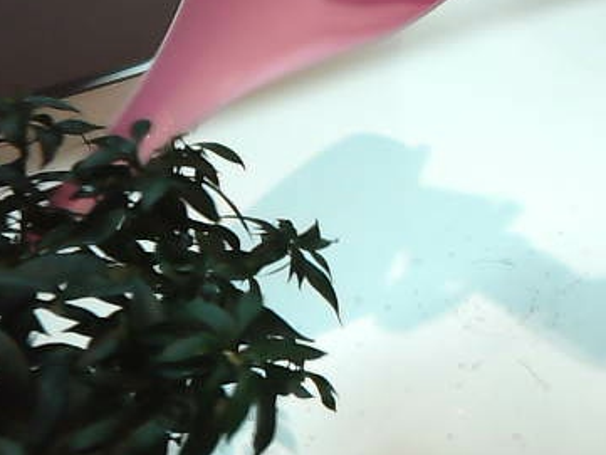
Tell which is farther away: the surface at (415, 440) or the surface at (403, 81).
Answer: surface at (403, 81)
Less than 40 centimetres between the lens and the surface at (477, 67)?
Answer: Nope.
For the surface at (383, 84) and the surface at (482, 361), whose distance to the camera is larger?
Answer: surface at (383, 84)
